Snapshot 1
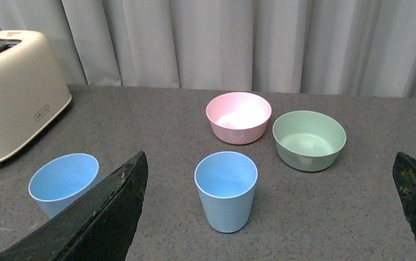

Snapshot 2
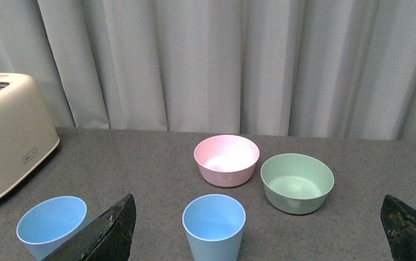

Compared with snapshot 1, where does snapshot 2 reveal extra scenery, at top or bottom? top
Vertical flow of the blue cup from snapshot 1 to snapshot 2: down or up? down
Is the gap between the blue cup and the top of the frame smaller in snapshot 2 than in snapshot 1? no
